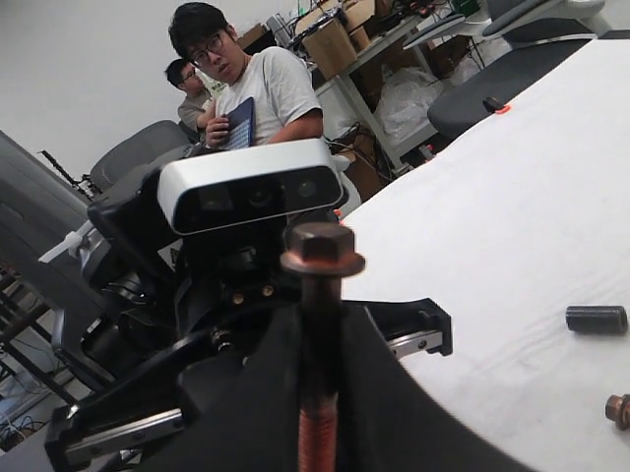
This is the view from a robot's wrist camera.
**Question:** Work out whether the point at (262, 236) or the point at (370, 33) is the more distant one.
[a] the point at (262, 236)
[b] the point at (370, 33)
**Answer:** [b] the point at (370, 33)

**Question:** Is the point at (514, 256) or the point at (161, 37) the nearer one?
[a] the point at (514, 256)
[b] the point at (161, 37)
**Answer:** [a] the point at (514, 256)

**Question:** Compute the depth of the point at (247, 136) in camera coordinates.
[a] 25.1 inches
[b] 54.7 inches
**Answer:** [b] 54.7 inches

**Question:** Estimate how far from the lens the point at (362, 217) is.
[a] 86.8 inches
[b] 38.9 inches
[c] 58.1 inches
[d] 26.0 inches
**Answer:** [d] 26.0 inches

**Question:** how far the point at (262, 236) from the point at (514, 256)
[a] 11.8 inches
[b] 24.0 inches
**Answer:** [a] 11.8 inches

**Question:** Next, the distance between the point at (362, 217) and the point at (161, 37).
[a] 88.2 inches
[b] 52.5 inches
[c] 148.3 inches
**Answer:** [a] 88.2 inches

